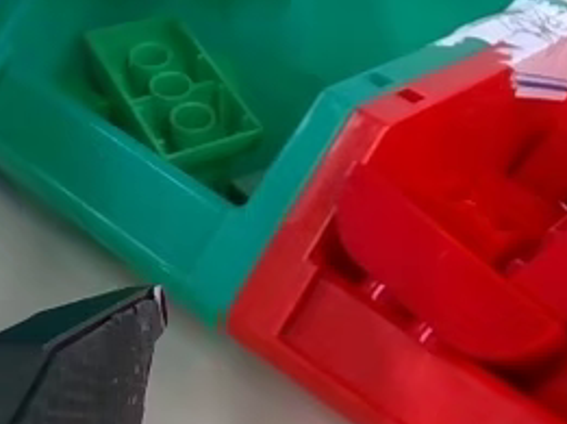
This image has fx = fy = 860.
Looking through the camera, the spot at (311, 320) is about 0.225m away.
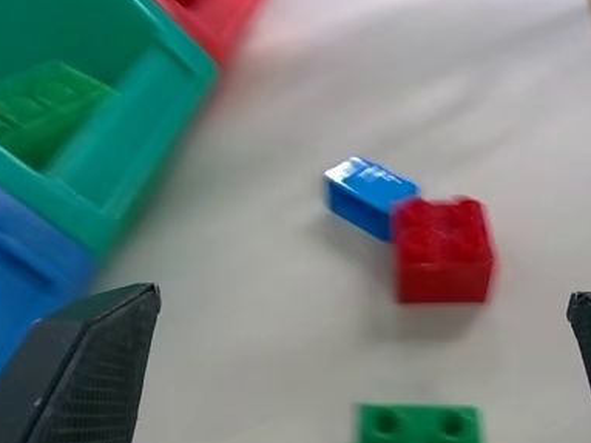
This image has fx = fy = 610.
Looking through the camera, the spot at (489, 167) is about 0.259m away.
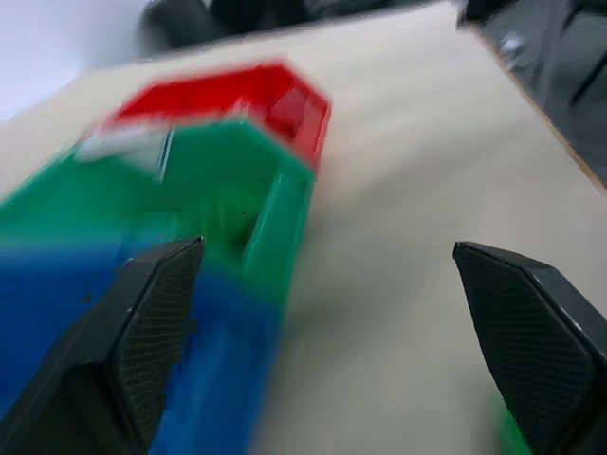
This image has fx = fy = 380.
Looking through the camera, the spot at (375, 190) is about 0.291m away.
